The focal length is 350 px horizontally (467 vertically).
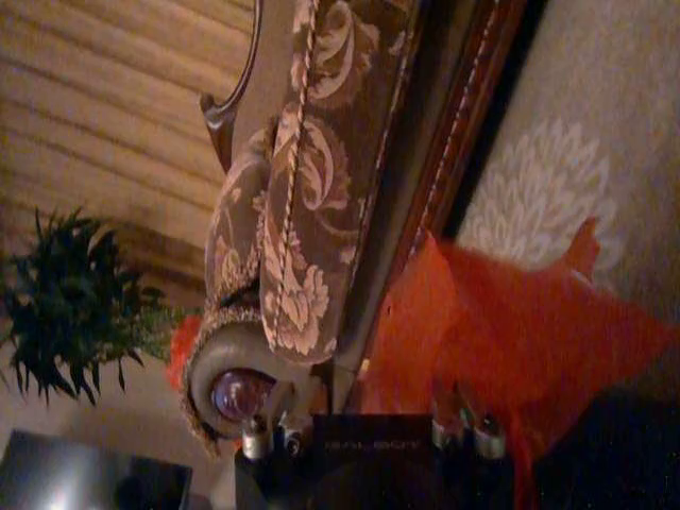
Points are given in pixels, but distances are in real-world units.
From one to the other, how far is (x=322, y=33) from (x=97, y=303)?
1.872 metres

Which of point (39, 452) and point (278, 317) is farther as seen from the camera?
point (39, 452)

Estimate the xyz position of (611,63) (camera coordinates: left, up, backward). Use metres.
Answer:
(-0.400, 0.223, -0.512)

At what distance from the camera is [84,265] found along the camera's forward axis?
6.278ft

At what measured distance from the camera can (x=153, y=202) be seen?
2.348 metres

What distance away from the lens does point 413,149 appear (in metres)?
0.732

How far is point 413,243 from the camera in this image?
0.806m

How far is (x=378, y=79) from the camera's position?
23.38 inches

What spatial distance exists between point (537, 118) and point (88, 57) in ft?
8.235

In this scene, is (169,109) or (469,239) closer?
(469,239)

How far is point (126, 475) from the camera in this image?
198.9 centimetres

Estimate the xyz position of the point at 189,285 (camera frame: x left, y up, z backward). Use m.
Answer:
(1.151, -0.130, -2.567)

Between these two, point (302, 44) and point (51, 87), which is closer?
point (302, 44)

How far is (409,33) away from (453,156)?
23.5 centimetres

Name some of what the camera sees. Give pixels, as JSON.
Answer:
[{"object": "bag", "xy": [510, 330]}]

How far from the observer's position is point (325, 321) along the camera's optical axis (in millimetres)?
784

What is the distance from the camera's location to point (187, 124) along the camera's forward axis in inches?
86.14

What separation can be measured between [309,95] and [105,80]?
7.048 feet
